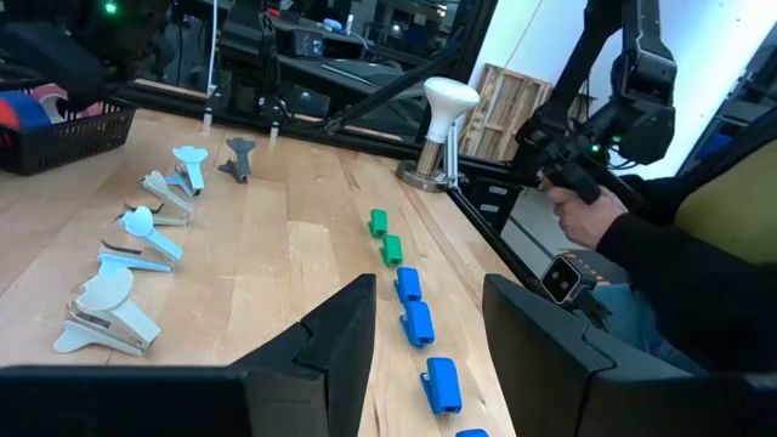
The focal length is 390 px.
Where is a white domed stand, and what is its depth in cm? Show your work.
Location: (452, 96)
Edges: (416, 187), (455, 82)
Span in pixels = √((455 − 416)² + (187 − 82)²) = 112 px
Actual span ≈ 18.9 cm
Distance = focal length × actual span / span in pixels = 390 × 18.9 / 112 = 65.8 cm
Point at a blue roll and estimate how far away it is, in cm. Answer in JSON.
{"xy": [28, 108], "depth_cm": 39.0}
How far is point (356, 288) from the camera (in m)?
0.093
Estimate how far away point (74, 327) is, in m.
0.254
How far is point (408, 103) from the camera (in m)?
0.867
